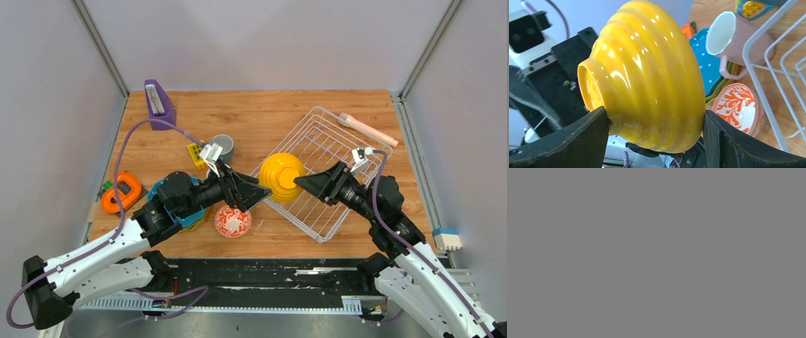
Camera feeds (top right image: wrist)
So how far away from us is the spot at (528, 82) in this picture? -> 24.6cm
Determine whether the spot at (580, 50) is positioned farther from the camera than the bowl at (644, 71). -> yes
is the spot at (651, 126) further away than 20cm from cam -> no
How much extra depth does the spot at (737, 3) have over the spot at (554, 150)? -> 44.6cm
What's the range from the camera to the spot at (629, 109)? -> 13.0cm
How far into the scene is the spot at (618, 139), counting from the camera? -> 54.5cm
